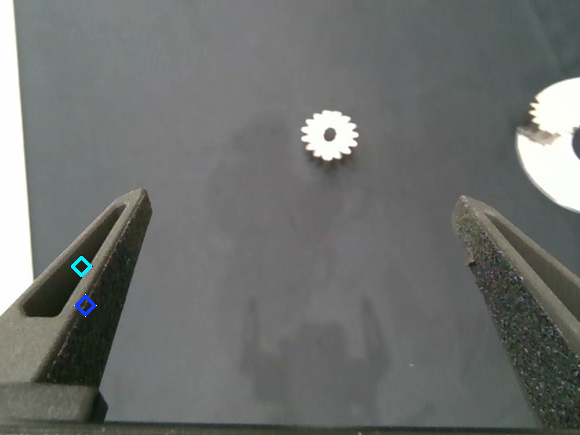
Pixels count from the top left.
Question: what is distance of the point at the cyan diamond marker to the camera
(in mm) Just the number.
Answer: 90

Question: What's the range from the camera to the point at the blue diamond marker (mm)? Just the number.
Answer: 77

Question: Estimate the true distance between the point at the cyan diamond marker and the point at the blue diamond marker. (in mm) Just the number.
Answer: 17

